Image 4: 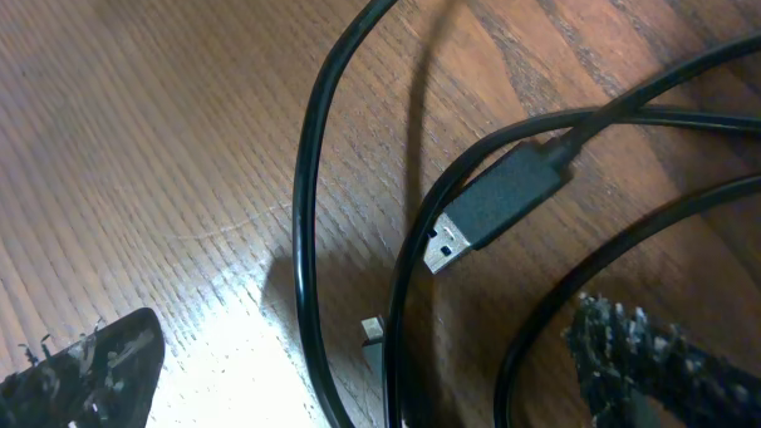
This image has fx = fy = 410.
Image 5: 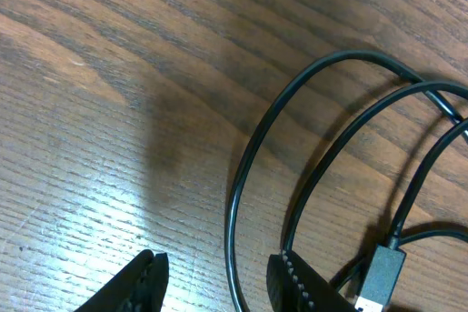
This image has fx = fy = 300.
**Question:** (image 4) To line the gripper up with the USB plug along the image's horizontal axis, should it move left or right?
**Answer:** Right

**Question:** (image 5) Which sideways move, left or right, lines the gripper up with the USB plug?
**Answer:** Right

